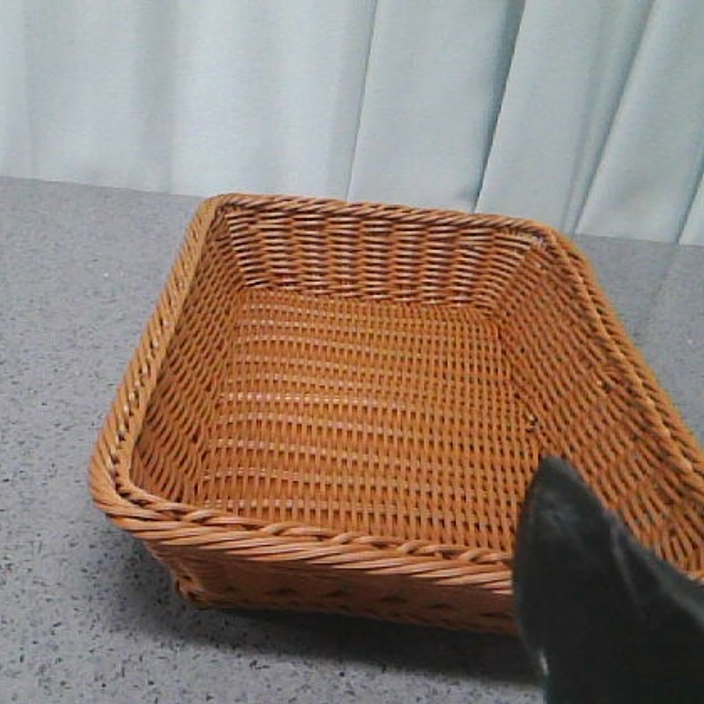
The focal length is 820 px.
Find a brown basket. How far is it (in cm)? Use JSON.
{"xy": [356, 376], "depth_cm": 47.6}
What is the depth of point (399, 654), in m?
0.321
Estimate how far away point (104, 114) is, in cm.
70.7
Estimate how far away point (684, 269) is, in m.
0.696
